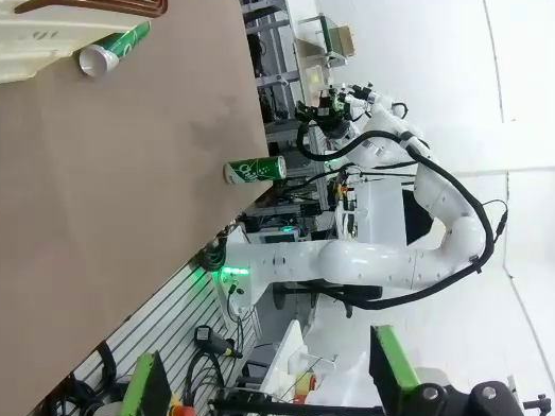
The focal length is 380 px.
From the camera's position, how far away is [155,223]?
0.604 meters

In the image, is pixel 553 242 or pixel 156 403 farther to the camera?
pixel 553 242

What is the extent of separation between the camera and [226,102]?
900 millimetres

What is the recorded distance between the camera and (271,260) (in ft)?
3.367

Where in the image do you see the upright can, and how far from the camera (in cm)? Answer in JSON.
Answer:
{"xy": [256, 168], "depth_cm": 83.2}

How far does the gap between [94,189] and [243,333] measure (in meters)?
0.826

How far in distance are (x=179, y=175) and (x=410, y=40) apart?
10.900 ft

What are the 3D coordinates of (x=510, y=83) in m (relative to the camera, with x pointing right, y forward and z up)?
(2.148, 2.980, 1.168)

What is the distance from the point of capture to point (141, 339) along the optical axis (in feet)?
2.390

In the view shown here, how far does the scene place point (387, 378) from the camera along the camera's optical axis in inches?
4.43

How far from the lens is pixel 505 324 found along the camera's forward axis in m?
2.869

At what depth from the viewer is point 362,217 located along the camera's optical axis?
9.936ft

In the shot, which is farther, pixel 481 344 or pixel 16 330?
pixel 481 344

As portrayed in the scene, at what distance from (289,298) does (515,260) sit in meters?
2.451

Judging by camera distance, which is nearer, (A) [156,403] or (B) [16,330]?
(A) [156,403]

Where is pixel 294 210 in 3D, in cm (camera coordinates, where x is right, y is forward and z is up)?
(12.4, 280.0, -1.9)

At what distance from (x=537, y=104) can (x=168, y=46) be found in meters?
3.515

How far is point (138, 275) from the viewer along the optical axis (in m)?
0.548
